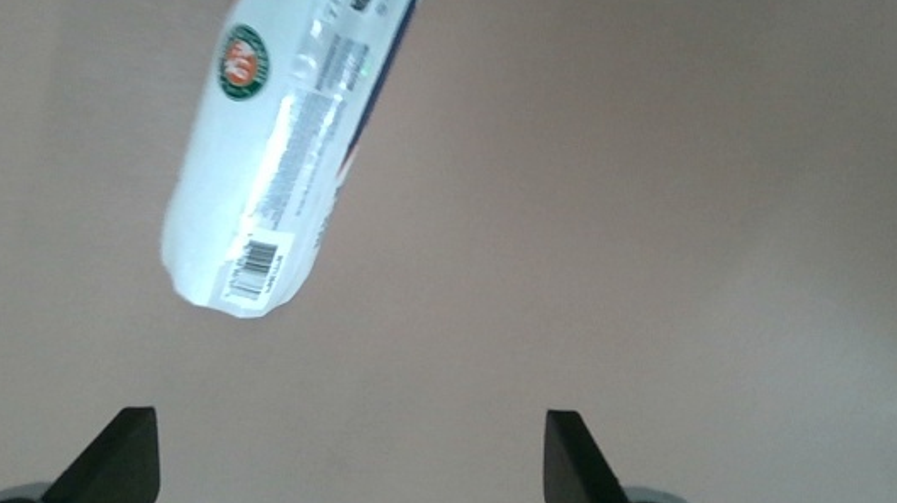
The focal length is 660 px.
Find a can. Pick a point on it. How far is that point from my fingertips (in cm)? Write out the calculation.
Where the fingertips would meet: at (352, 448), depth ≈ 16.4 cm
Can: at (304, 75), depth ≈ 25.6 cm
Ahead = object depth − fingertip depth = 25.6 − 16.4 = 9.2 cm
Right of the fingertips ≈ -2.4 cm
Down from the fingertips ≈ -11.1 cm
Total distance = √(ahead² + right² + down²) = √(9.2² + (-2.4)² + (-11.1)²) = 14.6 cm
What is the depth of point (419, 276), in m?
0.381
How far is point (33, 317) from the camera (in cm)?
37.6
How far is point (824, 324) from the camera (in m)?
0.413
